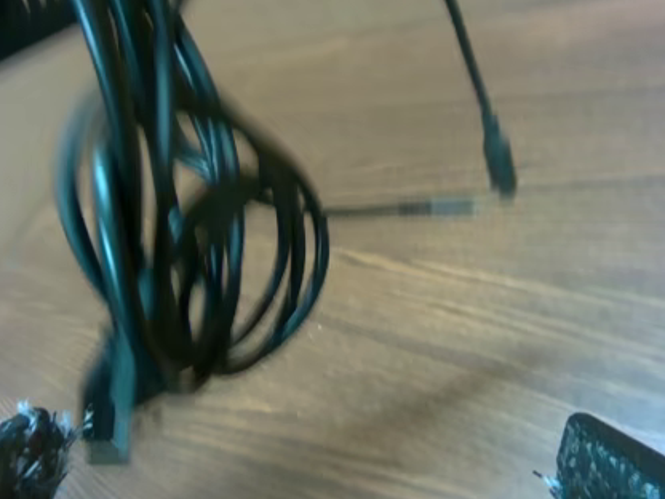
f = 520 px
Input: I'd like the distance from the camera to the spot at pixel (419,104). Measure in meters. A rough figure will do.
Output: about 0.60 m
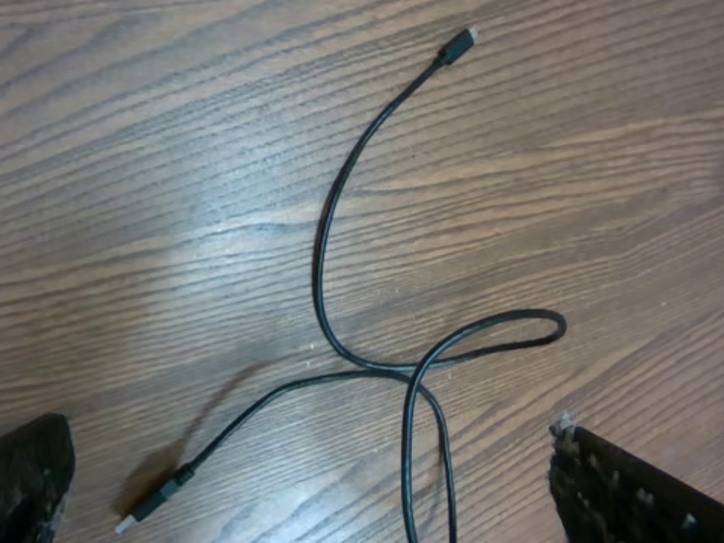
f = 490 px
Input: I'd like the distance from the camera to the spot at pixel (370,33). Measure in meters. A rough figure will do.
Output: about 0.31 m
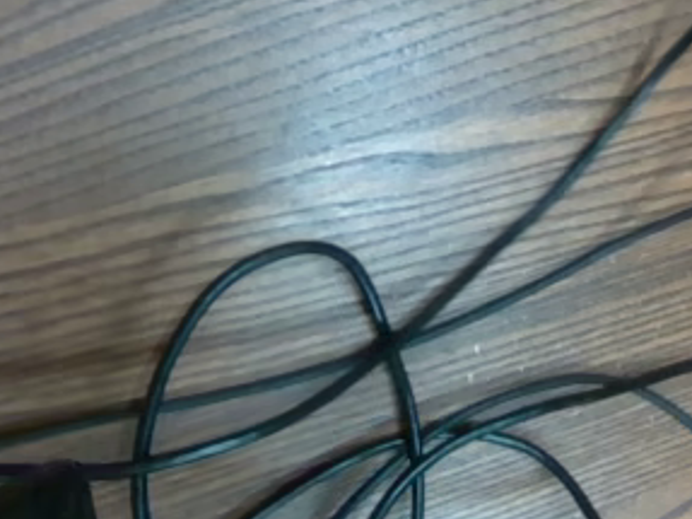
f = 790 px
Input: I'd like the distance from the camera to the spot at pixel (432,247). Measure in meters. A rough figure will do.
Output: about 0.29 m
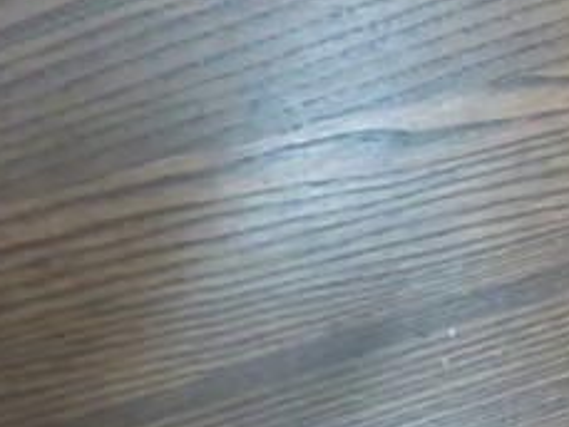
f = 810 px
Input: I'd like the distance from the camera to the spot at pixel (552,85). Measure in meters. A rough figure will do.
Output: about 0.29 m
